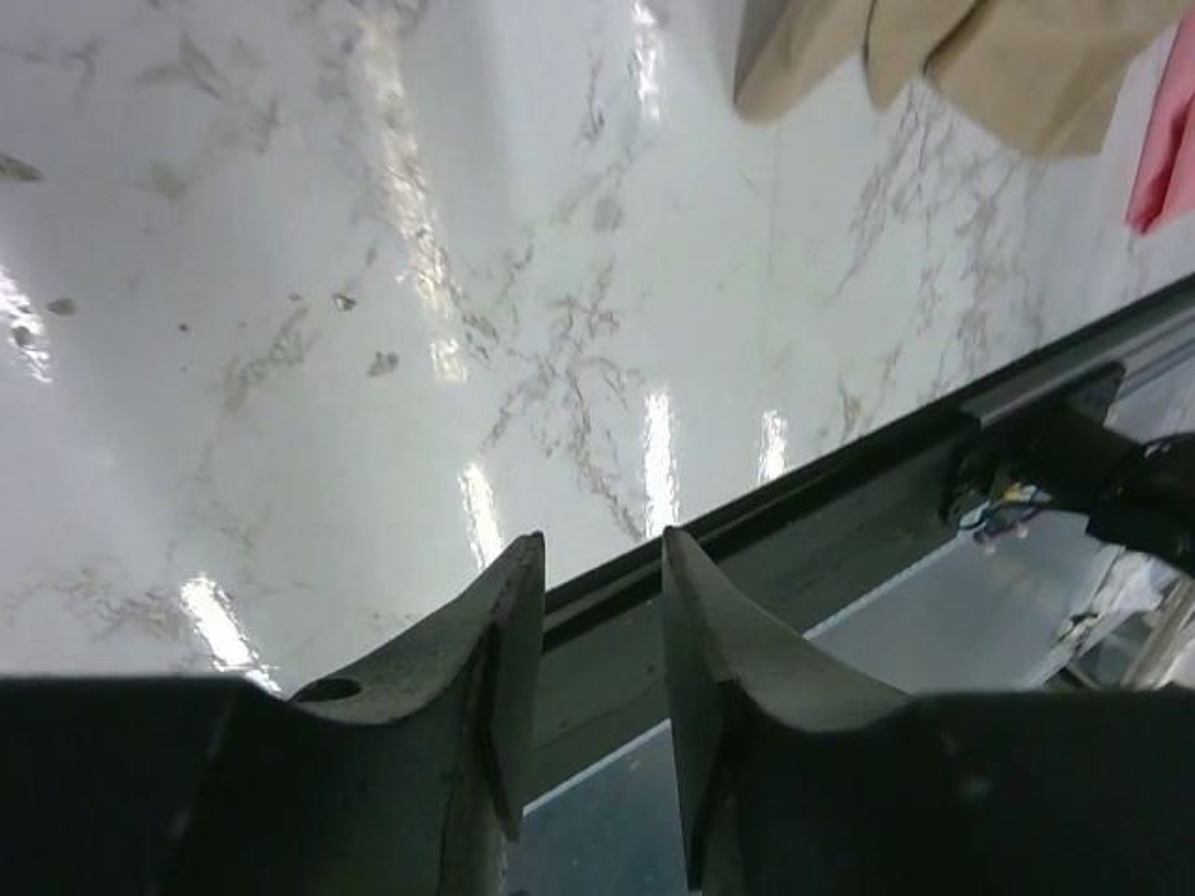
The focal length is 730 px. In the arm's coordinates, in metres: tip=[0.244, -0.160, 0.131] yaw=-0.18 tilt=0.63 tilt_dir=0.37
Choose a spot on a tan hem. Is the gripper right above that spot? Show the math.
Tan hem: pixel (971, 56)
Going straight down, the gripper lands at: (403, 335)
Gap right in the image ~ 0.261 m
Gap up in the image ~ 0.071 m
Image right, in the arm's axes = (cos(yaw), sin(yaw)) = (cos(-0.18), sin(-0.18)) = (0.984, -0.179)
Image up, in the arm's axes = (-sin(yaw), cos(yaw)) = (0.179, 0.984)
Move = gap right * image right + gap up * image up = 0.261 * (0.984, -0.179) + 0.071 * (0.179, 0.984) = (0.270, 0.023) m
Target = tip + move = (0.244, -0.160) + (0.270, 0.023) = (0.514, -0.137) m
Length of the move = sqrt(0.270**2 + 0.023**2) = 0.271 m
Lined up (within 0.02 m)? 0.271 >= 0.02, so no
